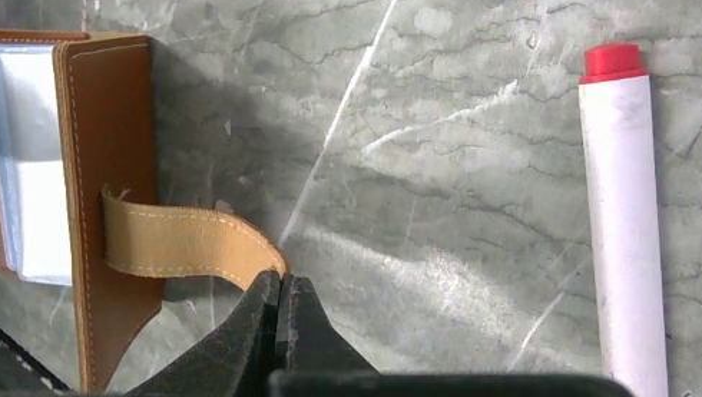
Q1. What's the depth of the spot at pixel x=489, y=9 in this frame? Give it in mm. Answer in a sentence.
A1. The scene depth at the spot at pixel x=489, y=9 is 146 mm.

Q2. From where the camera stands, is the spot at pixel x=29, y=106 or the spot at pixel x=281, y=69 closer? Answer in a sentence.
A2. The nearer to the camera, of the spot at pixel x=29, y=106 and the spot at pixel x=281, y=69, is the spot at pixel x=281, y=69.

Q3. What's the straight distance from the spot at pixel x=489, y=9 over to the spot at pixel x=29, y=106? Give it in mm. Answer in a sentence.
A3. The real-world distance between the spot at pixel x=489, y=9 and the spot at pixel x=29, y=106 is approximately 173 mm.

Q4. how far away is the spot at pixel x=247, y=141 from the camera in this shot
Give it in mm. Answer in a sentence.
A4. Along the camera's viewing axis, the spot at pixel x=247, y=141 is 200 mm out.

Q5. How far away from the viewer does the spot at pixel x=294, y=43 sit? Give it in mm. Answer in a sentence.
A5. In this image, the depth of the spot at pixel x=294, y=43 is roughly 181 mm.

